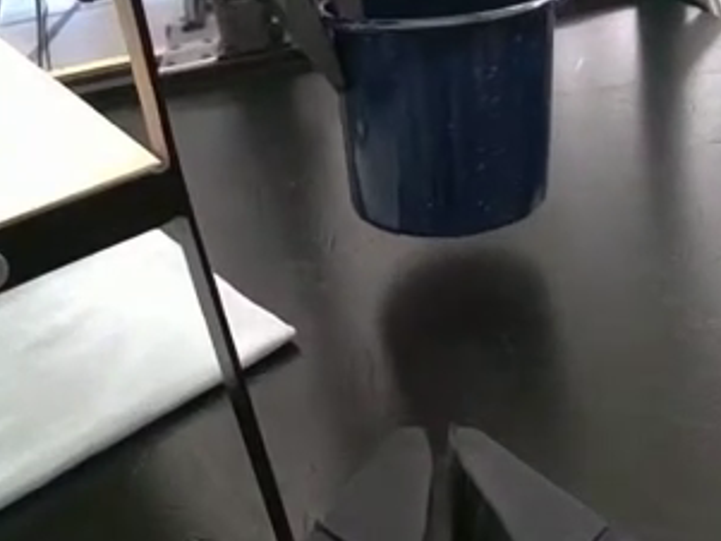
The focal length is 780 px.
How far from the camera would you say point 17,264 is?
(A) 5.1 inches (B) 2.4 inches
A
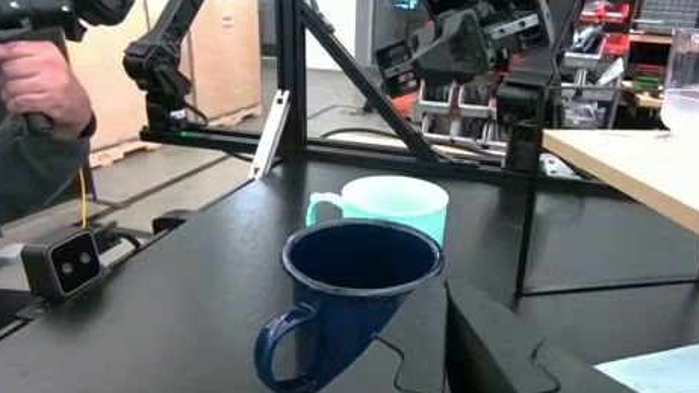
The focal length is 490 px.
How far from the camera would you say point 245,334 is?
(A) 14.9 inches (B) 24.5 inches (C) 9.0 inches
A
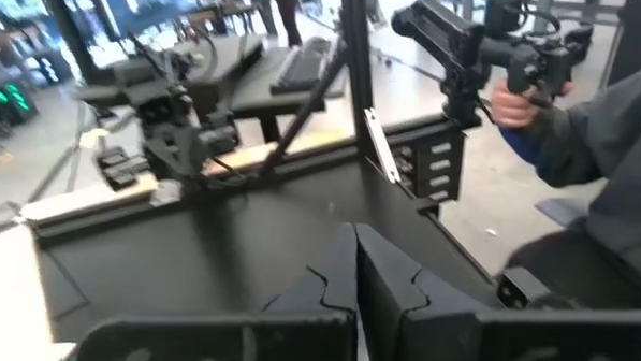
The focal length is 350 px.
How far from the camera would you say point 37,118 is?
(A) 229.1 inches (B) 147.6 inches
B
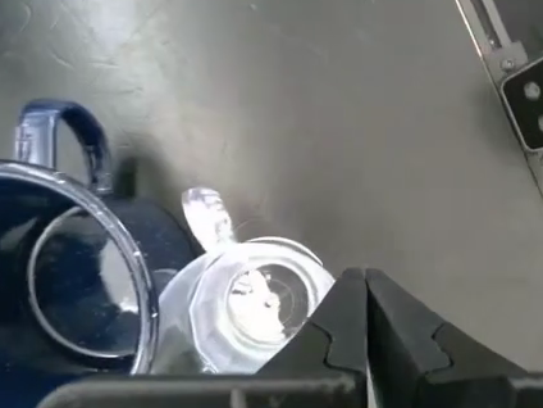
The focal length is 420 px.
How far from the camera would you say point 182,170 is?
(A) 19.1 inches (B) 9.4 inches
B
